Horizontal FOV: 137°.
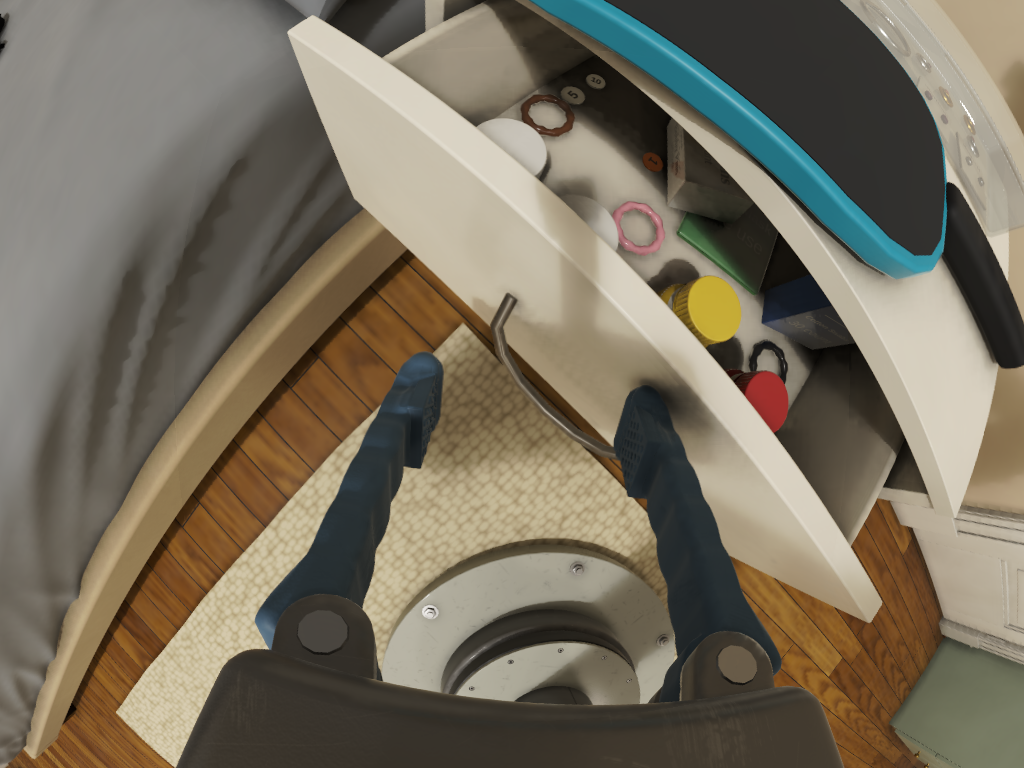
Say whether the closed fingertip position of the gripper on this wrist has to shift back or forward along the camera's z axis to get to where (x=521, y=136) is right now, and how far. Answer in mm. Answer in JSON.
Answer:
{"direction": "forward", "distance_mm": 77}

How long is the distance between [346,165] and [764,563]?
1.243ft

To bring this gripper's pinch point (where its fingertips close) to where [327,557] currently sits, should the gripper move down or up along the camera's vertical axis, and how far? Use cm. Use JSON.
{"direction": "down", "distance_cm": 2.7}

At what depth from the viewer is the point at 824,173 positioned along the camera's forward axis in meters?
0.109

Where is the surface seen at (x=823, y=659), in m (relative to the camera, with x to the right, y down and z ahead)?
(0.844, 0.747, 0.776)

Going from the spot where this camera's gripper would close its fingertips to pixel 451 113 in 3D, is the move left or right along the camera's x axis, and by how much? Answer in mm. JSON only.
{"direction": "left", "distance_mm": 30}

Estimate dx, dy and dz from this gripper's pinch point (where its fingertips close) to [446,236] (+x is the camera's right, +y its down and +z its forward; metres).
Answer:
(-0.042, -0.085, 0.035)

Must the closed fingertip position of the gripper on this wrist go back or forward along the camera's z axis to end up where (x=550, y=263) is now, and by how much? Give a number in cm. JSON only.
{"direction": "back", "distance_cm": 2.8}

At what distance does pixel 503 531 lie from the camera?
26.31 inches

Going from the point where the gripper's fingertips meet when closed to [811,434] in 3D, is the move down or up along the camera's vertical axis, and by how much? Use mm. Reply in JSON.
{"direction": "down", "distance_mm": 30}

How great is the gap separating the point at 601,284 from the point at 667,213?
0.752 feet

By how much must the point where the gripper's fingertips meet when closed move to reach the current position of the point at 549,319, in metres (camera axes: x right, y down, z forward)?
(0.009, -0.039, 0.022)

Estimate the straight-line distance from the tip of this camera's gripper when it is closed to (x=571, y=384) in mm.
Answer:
93

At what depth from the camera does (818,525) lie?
5.80 inches

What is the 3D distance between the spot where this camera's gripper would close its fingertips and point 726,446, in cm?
8.1

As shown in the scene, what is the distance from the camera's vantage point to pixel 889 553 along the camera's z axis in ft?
2.698

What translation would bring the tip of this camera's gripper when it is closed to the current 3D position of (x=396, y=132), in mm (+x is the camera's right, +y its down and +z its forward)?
(-54, -109, -31)

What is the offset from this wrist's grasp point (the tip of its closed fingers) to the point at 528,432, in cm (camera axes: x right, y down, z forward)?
(1.8, 6.8, 50.1)

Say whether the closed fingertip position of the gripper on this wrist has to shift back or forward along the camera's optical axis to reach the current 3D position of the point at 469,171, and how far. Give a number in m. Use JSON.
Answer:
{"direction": "back", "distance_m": 0.043}

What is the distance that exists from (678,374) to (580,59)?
33.1 centimetres
